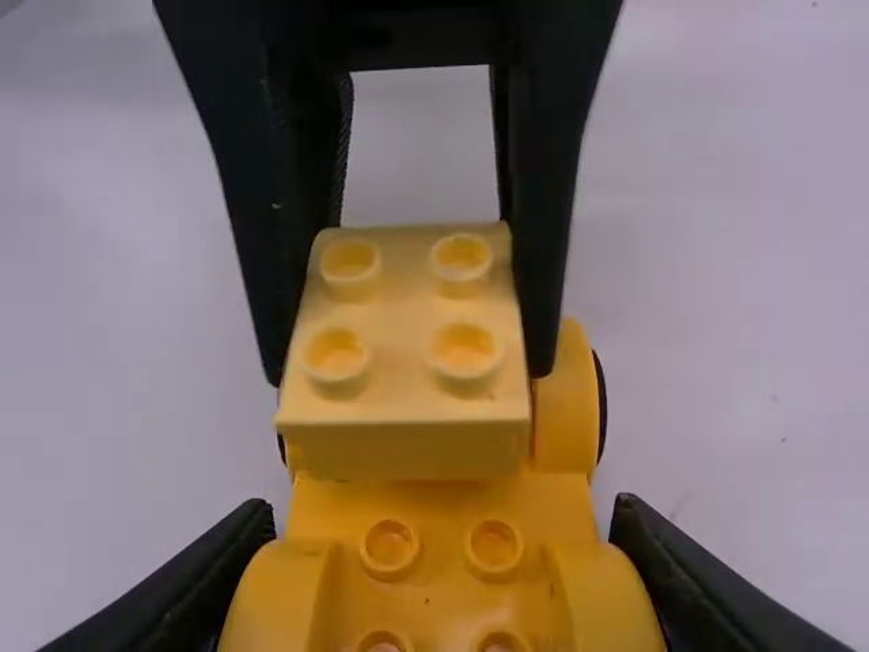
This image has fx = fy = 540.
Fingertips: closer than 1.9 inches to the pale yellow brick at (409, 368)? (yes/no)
Yes.

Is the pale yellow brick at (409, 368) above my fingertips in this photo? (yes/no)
Yes.

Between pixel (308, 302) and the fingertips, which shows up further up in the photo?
Pixel (308, 302).

